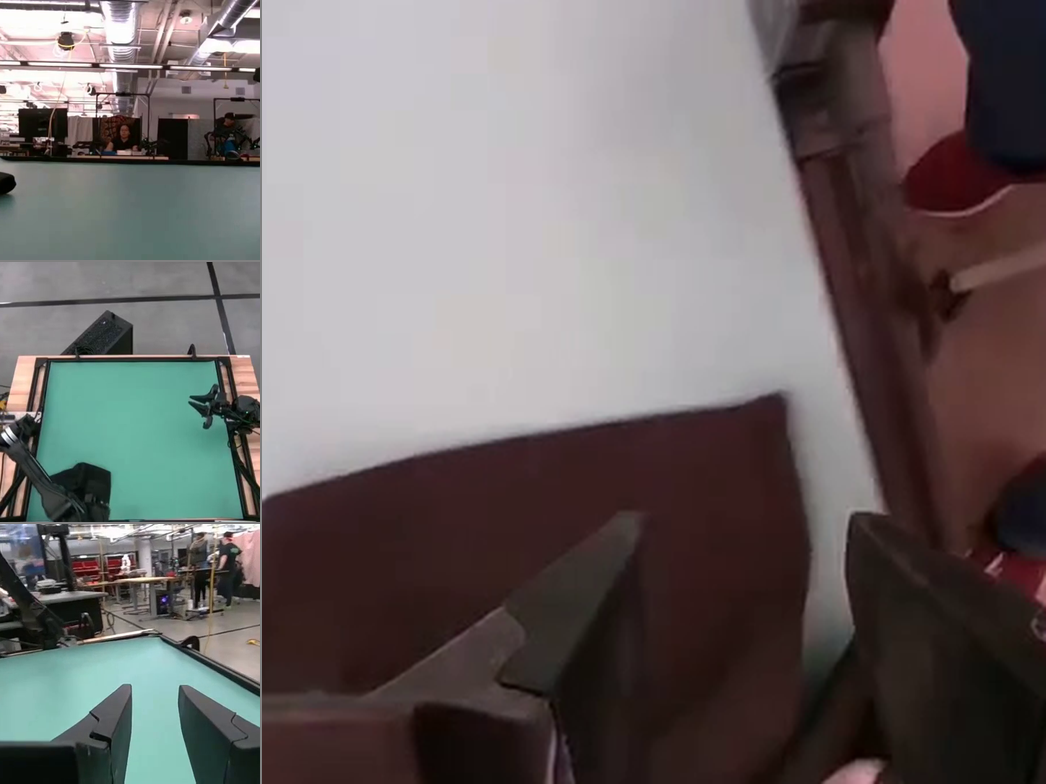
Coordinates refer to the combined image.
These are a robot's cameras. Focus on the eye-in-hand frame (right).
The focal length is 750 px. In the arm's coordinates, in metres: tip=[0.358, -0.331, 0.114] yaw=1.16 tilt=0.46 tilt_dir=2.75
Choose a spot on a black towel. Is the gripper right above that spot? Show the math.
Black towel: at (513, 553)
Where the gripper would land: (722, 527)
Error right in the picture ≈ -0.055 m
Error up in the picture ≈ -0.006 m
Picture right, in the arm's axes = (cos(yaw), sin(yaw)) = (cos(1.16), sin(1.16)) = (0.399, 0.917)
Picture up, in the arm's axes = (-sin(yaw), cos(yaw)) = (-0.917, 0.399)
Move = error right × picture right + error up × picture up = -0.055 × (0.399, 0.917) + (-0.006) × (-0.917, 0.399) = (-0.016, -0.053) m
New position = tip + move = (0.358, -0.331) + (-0.016, -0.053) = (0.342, -0.384) m
Length of the move = √((-0.016)² + (-0.053)²) = 0.055 m
Lined up (within 0.02 m)? 0.055 ≥ 0.02, so no
